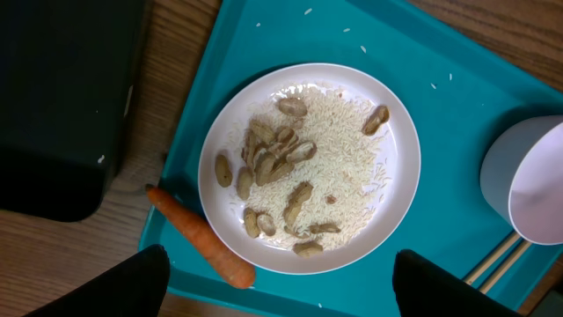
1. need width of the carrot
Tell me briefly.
The carrot: about 20 millimetres.
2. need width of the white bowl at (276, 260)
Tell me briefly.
The white bowl at (276, 260): about 183 millimetres.
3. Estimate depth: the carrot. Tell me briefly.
Looks like 245 millimetres.
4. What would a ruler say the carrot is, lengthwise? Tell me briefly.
Looks like 124 millimetres.
